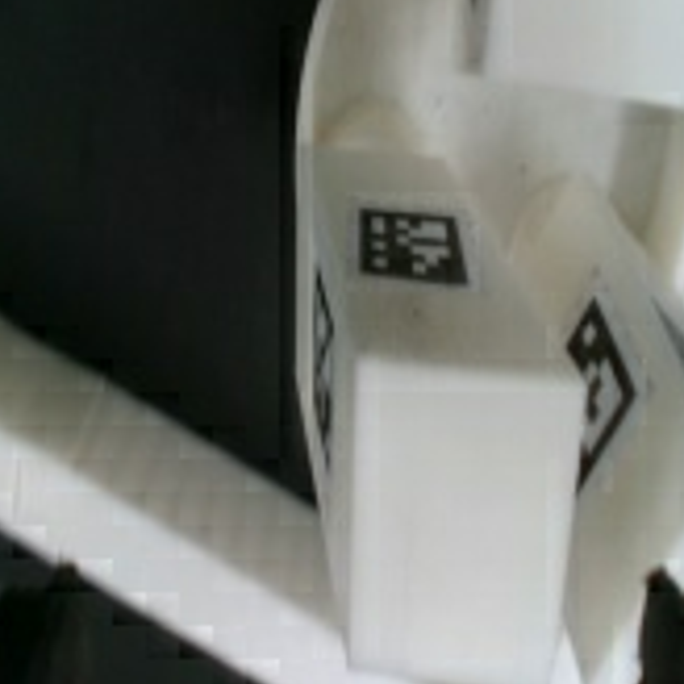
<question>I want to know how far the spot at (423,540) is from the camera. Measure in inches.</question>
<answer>about 4 inches</answer>
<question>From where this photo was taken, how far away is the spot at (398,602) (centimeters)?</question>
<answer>about 11 centimeters</answer>
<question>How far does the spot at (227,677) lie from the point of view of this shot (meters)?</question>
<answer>about 0.26 meters</answer>
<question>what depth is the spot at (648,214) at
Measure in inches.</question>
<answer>about 7 inches</answer>
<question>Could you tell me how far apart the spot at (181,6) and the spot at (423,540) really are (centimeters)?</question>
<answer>about 13 centimeters</answer>
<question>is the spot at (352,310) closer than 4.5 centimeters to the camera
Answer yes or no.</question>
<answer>no</answer>
